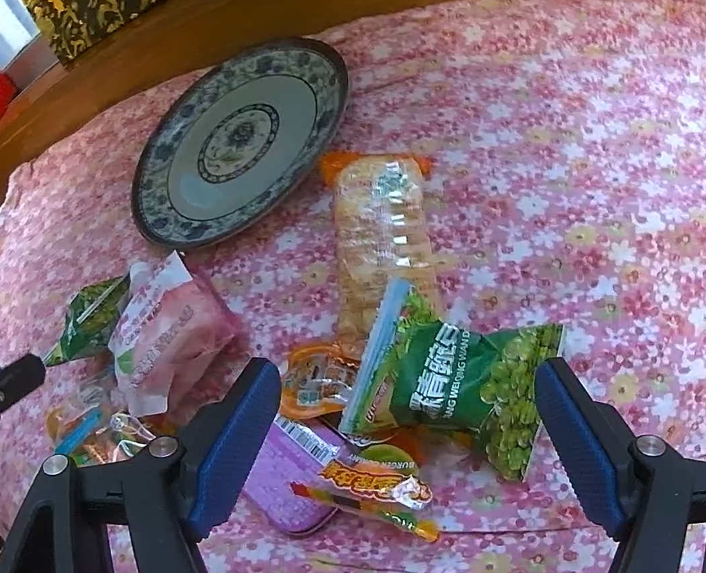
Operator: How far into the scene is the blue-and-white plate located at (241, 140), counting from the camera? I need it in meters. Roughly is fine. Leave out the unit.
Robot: 0.26
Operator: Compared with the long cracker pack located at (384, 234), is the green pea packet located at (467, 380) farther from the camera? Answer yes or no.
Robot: no
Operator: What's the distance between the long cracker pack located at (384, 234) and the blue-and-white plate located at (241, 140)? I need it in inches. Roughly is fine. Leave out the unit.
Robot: 6
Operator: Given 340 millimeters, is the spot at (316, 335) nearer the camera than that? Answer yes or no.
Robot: yes
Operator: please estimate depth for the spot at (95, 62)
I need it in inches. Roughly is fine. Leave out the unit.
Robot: 11
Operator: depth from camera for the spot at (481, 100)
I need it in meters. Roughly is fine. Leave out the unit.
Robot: 0.21
